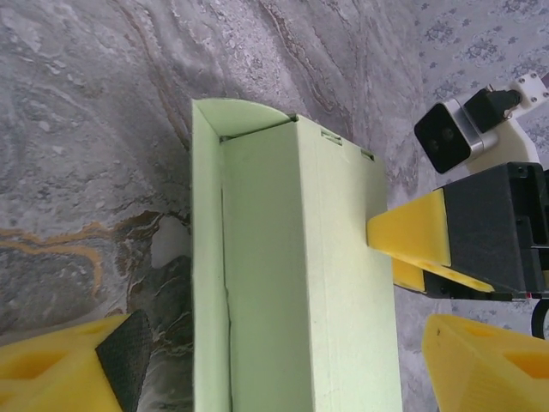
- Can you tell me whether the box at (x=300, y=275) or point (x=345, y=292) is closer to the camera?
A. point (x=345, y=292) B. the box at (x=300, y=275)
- B. the box at (x=300, y=275)
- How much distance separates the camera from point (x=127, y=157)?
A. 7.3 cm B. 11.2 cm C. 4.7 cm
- B. 11.2 cm
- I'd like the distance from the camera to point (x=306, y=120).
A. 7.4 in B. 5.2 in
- B. 5.2 in
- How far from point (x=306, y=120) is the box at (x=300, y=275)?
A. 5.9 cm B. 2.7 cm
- A. 5.9 cm
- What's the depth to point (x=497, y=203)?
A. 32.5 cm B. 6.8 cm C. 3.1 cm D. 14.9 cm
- D. 14.9 cm
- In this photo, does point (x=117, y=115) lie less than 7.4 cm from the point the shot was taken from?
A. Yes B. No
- B. No
